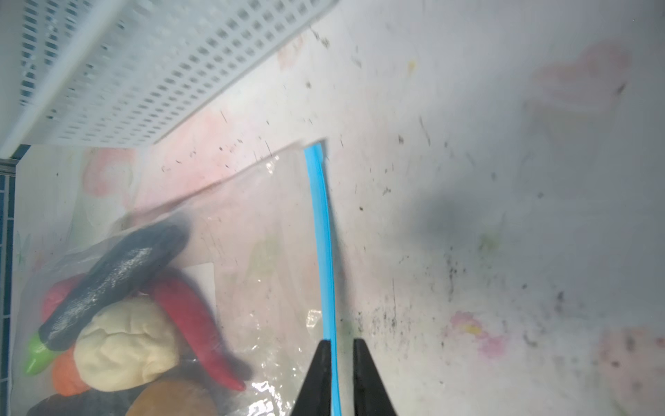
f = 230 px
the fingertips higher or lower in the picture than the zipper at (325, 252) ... lower
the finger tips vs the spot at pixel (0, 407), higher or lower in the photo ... higher
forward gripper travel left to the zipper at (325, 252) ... 76 millimetres
